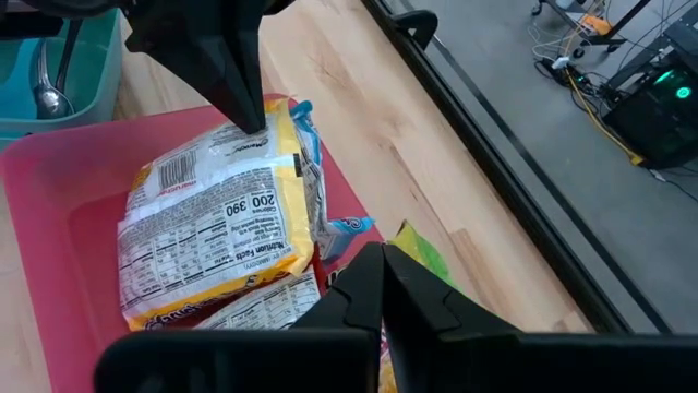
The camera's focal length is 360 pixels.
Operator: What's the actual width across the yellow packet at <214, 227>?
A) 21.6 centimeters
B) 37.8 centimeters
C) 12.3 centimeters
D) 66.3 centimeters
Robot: C) 12.3 centimeters
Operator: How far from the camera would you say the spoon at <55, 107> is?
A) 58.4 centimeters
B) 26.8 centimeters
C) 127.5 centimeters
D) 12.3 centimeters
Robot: B) 26.8 centimeters
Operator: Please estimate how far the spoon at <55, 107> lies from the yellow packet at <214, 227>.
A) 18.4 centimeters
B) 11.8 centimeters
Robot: A) 18.4 centimeters
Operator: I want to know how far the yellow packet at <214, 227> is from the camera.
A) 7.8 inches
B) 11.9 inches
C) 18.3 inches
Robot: A) 7.8 inches
